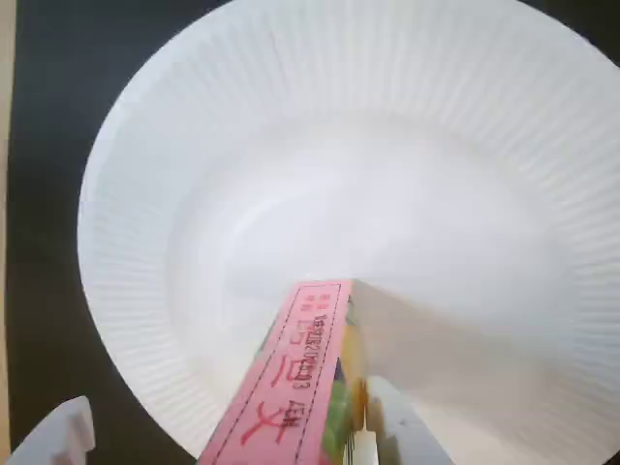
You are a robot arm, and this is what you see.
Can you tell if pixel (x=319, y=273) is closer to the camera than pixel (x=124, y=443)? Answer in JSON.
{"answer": true}
